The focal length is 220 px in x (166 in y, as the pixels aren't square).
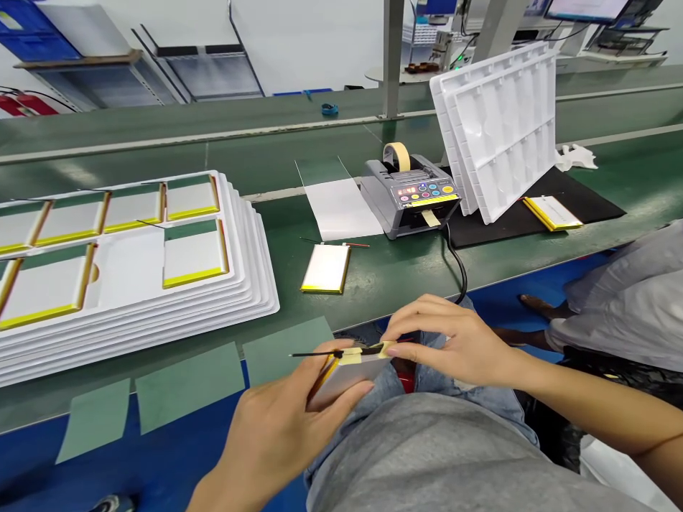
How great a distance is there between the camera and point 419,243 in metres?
0.431

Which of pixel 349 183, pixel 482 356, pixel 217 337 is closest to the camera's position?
pixel 482 356

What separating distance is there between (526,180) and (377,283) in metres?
0.479

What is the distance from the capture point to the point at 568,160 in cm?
51.4

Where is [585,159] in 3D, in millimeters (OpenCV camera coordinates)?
(697, -369, 530)

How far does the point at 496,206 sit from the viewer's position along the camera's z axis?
0.412 m

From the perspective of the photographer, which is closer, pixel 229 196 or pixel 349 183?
pixel 229 196

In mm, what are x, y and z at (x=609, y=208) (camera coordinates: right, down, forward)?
(616, -147, 418)

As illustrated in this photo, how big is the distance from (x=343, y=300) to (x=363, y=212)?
0.817ft

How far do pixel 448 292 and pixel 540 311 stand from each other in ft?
3.353

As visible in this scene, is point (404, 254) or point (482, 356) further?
point (404, 254)

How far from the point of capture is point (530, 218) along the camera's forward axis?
0.417m

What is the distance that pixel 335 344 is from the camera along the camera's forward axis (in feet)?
0.613

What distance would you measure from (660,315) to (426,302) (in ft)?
1.407

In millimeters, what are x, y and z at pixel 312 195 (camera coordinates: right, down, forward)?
(-64, -189, 547)

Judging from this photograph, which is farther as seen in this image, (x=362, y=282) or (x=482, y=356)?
(x=362, y=282)

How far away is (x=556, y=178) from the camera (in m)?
0.487

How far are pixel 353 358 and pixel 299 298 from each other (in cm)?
22.4

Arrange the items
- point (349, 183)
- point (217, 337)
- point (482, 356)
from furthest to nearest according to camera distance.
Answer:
point (349, 183), point (217, 337), point (482, 356)

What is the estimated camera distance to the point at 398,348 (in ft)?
0.628

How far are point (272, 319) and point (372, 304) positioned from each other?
0.157 m

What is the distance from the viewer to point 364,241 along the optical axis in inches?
17.40

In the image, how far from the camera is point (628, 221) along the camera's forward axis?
40.2 cm
